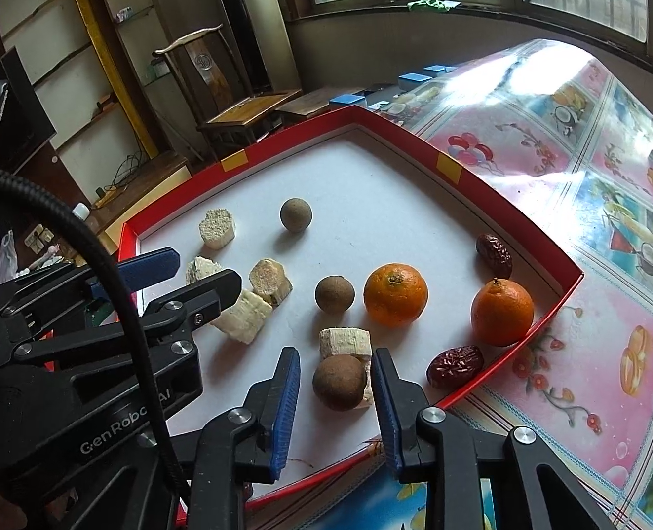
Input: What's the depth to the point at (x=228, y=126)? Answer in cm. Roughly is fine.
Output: 127 cm
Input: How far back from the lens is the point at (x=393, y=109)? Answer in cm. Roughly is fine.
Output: 30 cm
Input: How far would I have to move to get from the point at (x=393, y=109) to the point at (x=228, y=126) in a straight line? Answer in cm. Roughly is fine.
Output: 121 cm
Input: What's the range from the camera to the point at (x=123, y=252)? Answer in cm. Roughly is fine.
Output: 22 cm
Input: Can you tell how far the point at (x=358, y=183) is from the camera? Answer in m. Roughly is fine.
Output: 0.24 m
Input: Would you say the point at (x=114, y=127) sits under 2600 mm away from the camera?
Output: yep
